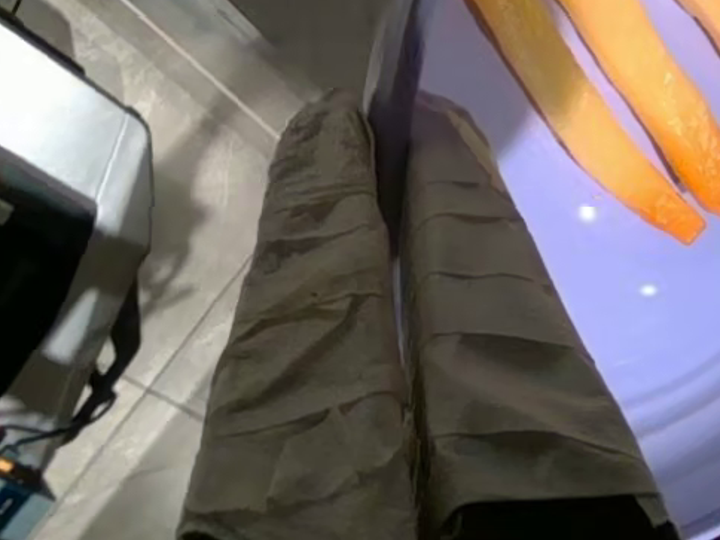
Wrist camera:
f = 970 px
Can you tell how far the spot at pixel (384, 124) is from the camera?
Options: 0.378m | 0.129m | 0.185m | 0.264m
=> 0.129m
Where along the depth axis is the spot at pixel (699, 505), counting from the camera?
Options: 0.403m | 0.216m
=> 0.216m
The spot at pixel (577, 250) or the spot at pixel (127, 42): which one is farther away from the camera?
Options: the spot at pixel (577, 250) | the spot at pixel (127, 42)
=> the spot at pixel (127, 42)
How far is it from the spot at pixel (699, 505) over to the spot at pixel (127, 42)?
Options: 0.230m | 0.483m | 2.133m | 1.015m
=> 1.015m
